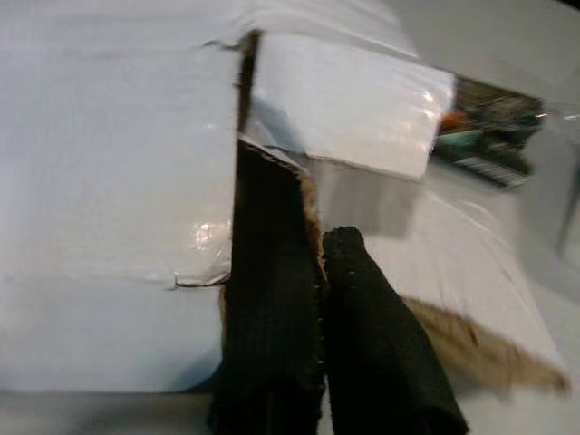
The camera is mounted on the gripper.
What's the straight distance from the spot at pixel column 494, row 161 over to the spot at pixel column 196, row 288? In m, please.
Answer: It comes to 0.182 metres.
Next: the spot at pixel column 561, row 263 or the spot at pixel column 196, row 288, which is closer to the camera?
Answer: That would be the spot at pixel column 196, row 288.
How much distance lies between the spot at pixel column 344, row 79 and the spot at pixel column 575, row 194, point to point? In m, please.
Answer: Roughly 0.184 metres in a straight line.
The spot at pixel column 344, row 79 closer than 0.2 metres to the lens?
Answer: yes
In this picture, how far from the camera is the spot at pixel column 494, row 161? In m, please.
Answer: The spot at pixel column 494, row 161 sits about 0.191 metres away.
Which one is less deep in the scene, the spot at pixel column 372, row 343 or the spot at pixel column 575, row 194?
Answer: The spot at pixel column 372, row 343 is closer.
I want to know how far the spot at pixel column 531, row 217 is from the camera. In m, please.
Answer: It's 0.184 metres away.
